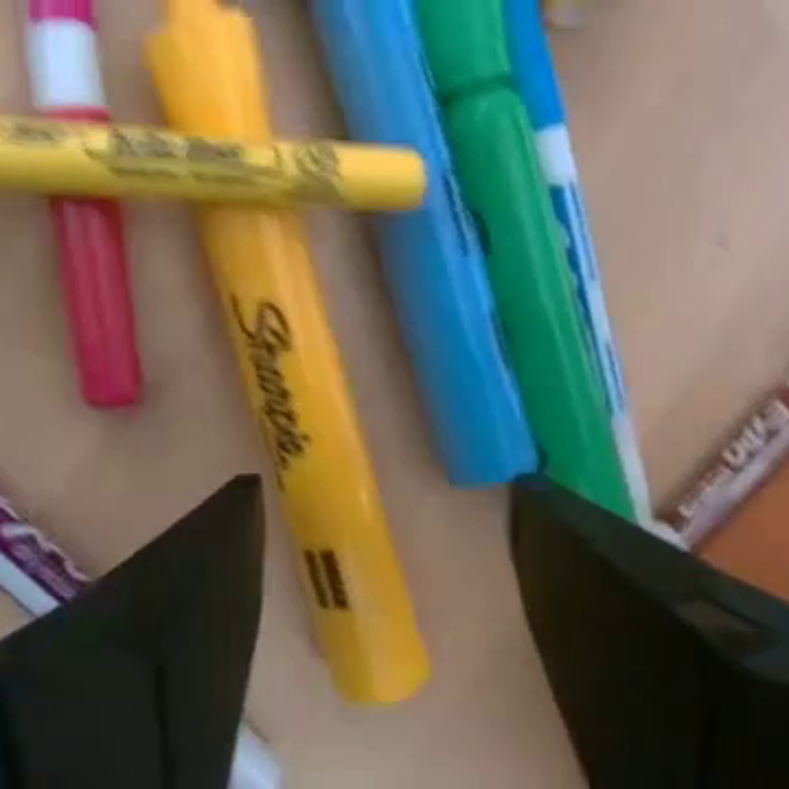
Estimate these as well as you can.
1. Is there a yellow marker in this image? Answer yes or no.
Yes.
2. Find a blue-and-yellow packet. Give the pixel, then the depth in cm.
No blue-and-yellow packet in view.
